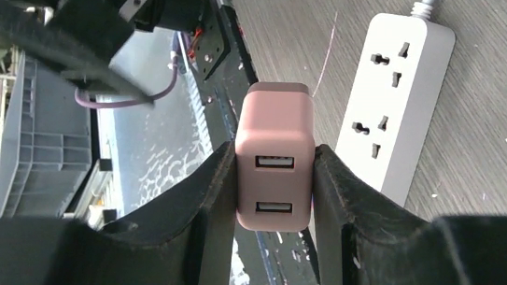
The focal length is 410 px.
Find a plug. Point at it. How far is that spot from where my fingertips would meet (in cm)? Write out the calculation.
Where the fingertips would meet: pixel (274, 150), depth ≈ 14.9 cm
Plug: pixel (407, 49), depth ≈ 26.1 cm
Ahead = object depth - fingertip depth = 26.1 - 14.9 = 11.2 cm
Right of the fingertips ≈ 8.4 cm
Down from the fingertips ≈ -5.1 cm
Total distance = √(ahead² + right² + down²) = √(11.2² + 8.4² + (-5.1)²) = 14.9 cm
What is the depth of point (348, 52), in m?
0.34
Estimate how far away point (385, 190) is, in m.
0.26
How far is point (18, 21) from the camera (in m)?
0.23
